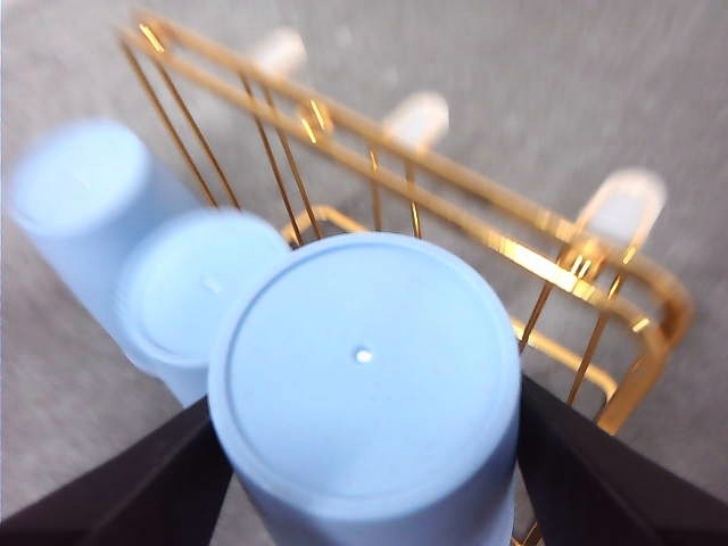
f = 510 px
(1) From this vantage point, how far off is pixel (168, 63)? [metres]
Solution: 0.190 metres
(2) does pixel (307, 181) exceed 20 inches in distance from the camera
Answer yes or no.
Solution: no
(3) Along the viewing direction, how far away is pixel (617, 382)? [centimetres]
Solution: 27.2 centimetres
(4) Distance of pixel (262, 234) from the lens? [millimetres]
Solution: 174 millimetres
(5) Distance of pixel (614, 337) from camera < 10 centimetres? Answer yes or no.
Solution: no
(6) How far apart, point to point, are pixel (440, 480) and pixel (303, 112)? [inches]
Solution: 4.7 inches
